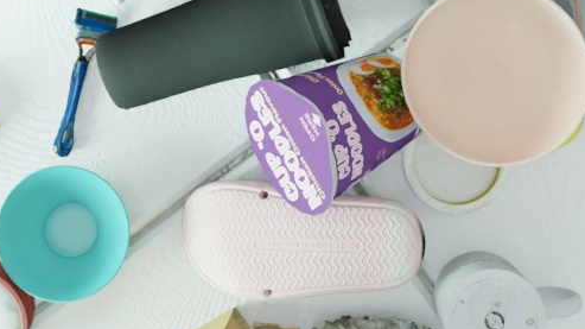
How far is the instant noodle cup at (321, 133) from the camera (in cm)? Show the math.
Opposite edges: (255, 155), (411, 113)
Real span across the view ≈ 13.8 cm
Span in the image = sqrt((411 - 255)^2 + (155 - 113)^2) = 162 px
Focal length ≈ 1090 px
Depth = focal length * real span / span in the image = 1090 * 13.8 / 162 = 92.9 cm
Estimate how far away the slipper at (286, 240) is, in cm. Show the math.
Opposite edges: (182, 240), (424, 240)
Real span across the view ≈ 21.6 cm
Span in the image = 424 - 182 = 242 px
Depth = focal length * real span / span in the image = 1090 * 21.6 / 242 = 97.3 cm
